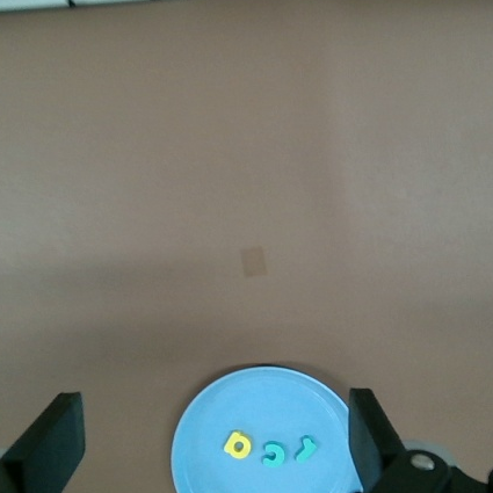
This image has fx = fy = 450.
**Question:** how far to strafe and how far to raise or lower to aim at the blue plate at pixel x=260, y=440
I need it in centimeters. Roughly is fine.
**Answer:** 2 cm right and 18 cm down

